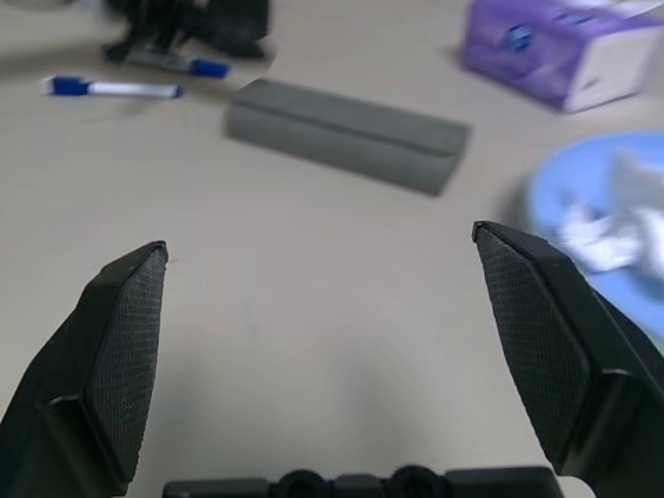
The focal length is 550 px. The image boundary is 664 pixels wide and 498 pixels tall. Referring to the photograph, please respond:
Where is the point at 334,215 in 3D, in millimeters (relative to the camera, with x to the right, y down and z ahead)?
(1, -19, 306)

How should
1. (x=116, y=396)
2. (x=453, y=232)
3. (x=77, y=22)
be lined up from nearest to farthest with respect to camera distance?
1. (x=116, y=396)
2. (x=453, y=232)
3. (x=77, y=22)

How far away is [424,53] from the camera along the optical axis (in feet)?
1.749

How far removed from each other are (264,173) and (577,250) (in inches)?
6.99

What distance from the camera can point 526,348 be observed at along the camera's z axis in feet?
0.341

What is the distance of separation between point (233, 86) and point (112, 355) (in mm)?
377

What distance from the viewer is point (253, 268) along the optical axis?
26.4 centimetres

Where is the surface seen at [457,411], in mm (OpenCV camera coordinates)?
(47, 62, 215)

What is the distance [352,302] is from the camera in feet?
0.834

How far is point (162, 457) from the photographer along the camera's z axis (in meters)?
0.185

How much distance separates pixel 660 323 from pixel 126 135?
32.0cm

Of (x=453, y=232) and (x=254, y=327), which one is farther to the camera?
(x=453, y=232)

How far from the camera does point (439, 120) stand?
35.2 cm

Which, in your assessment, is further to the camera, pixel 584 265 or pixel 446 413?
pixel 584 265

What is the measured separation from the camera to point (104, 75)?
16.95 inches

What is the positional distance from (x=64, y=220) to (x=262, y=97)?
155mm

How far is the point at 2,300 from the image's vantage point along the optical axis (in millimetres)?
229

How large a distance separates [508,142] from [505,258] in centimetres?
30.7

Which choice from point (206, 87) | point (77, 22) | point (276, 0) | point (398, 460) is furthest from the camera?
point (276, 0)

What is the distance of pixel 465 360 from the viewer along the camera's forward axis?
0.772ft

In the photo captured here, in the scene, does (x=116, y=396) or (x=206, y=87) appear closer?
(x=116, y=396)

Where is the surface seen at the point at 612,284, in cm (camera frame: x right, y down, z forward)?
(13.3, 1.7, 27.3)

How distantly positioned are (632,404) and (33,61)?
50.5 centimetres
